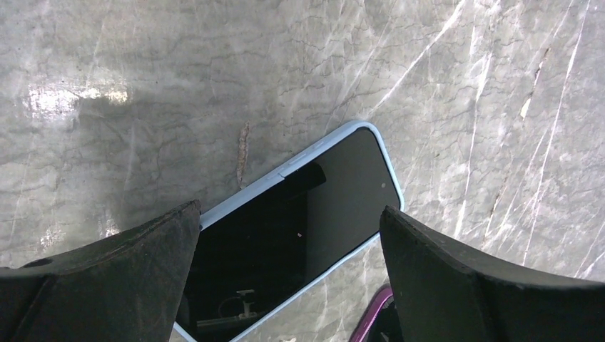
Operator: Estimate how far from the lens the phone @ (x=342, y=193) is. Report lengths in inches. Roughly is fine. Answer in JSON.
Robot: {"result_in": 7}
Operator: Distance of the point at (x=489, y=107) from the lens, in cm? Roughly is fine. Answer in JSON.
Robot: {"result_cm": 22}
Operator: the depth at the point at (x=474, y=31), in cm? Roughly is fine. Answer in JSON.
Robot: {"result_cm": 20}
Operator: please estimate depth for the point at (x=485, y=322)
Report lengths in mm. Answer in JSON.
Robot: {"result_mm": 63}
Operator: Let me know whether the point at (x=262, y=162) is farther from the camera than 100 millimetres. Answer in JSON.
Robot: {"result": true}
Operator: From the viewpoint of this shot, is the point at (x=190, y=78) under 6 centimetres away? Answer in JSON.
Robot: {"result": false}
